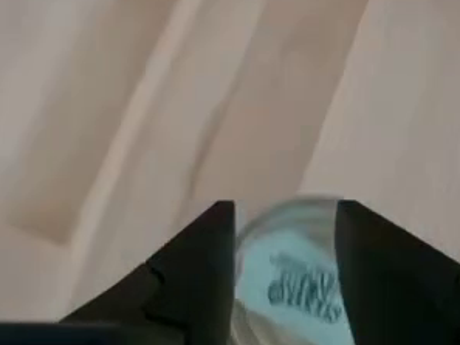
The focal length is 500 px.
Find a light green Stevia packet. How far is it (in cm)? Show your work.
Pixel: (287, 283)
Edges: (284, 327), (326, 253)
Size in the image = sqrt((326 - 284)^2 + (327 - 253)^2) = 85 px
Physical size: about 3.0 cm
Depth = focal length * physical size / size in the image = 500 * 3.0 / 85 = 17.6 cm
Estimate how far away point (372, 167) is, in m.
0.227
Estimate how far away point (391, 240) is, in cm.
8.3
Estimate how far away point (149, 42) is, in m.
0.259
